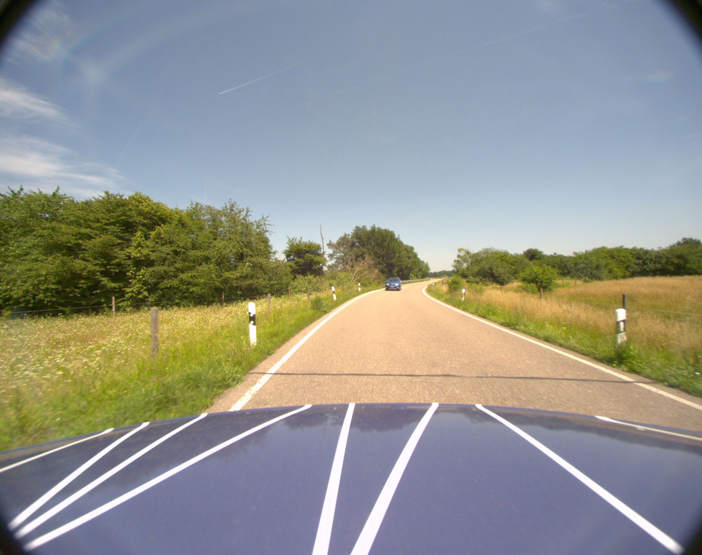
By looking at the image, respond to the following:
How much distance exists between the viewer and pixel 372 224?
49.7m

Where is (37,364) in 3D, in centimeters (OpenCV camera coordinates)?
(-773, 207, 605)

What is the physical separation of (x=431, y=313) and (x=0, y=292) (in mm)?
25211

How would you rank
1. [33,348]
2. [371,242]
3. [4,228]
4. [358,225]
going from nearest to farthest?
[33,348] → [4,228] → [371,242] → [358,225]

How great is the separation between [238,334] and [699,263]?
302 feet

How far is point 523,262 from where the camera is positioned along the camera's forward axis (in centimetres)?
6975

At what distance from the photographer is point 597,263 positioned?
48530mm

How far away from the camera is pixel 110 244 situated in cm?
1742

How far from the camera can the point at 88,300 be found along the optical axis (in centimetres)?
1753

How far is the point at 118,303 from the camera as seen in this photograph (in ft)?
59.4

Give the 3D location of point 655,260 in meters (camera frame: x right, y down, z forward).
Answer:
(71.54, -4.76, 58.27)

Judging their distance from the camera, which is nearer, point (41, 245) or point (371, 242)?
point (41, 245)

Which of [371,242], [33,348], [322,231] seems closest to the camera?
[33,348]

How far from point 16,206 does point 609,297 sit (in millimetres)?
43061

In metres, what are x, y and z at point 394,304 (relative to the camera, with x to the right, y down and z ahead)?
(2.33, 1.32, 13.67)

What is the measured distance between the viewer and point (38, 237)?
58.0 ft

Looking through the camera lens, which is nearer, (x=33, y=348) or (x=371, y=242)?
(x=33, y=348)

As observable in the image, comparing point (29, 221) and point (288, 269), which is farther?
point (288, 269)

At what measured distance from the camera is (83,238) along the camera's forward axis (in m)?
18.1

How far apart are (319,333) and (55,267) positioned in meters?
19.9

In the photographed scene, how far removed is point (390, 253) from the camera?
48.8m

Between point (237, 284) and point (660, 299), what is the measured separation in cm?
3049

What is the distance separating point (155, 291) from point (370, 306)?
18.5 m
